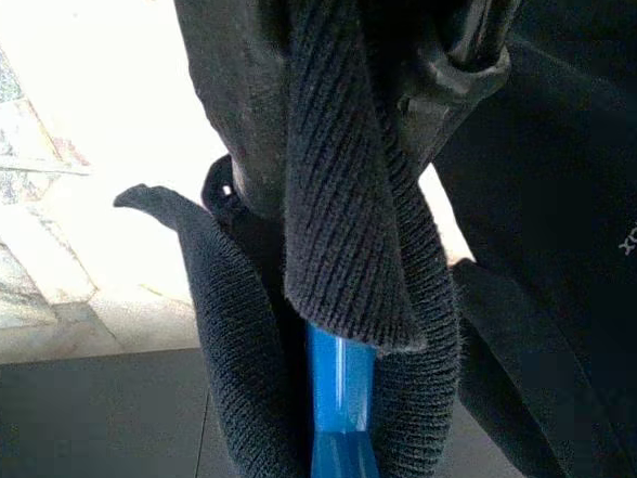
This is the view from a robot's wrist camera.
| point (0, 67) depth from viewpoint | 0.70 m |
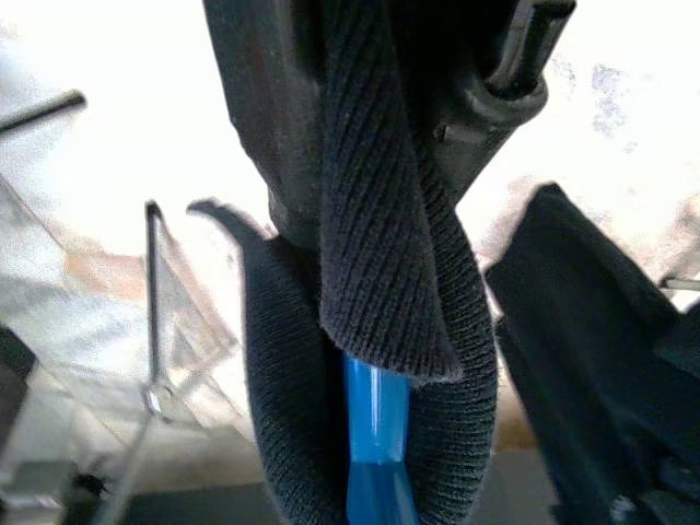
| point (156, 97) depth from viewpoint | 0.75 m |
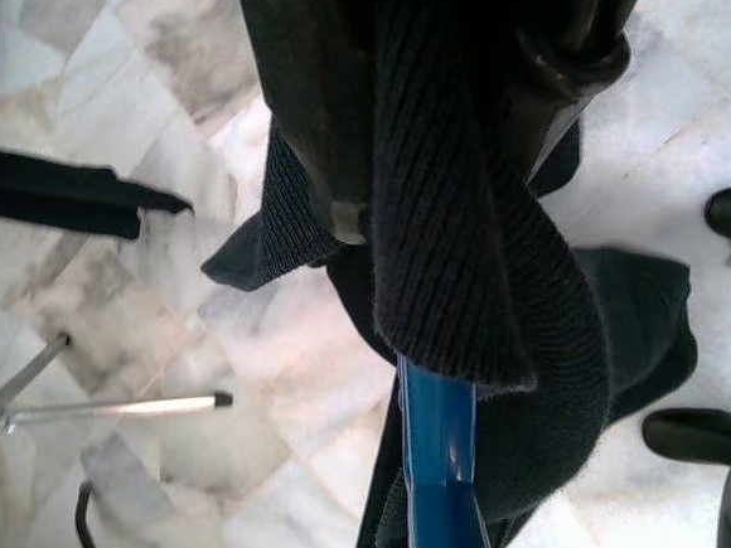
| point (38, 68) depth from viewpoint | 1.10 m |
